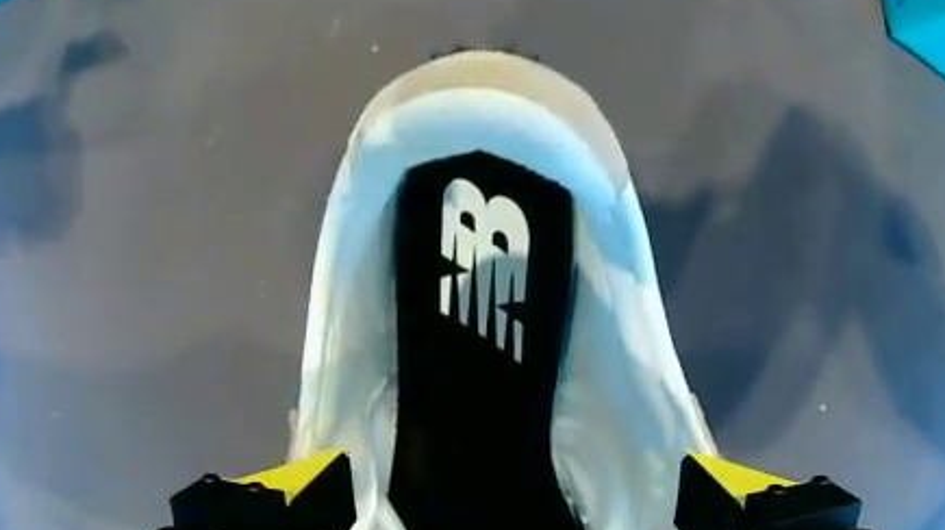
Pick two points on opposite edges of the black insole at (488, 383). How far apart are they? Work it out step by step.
True span ≈ 5.6 cm
Opposite edges: (398, 388), (556, 381)
Span in pixels = √((556 − 398)² + (388 − 381)²) = 158 px
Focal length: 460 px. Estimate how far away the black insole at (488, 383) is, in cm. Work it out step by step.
Depth = focal length × true span ÷ span in pixels = 460 × 5.6 ÷ 158 = 16.3 cm
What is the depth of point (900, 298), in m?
0.214
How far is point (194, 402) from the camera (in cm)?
18.8
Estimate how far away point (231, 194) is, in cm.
17.5
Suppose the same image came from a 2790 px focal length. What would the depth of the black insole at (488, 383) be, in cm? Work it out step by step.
Depth = focal length × true span ÷ span in pixels = 2790 × 5.6 ÷ 158 = 98.9 cm
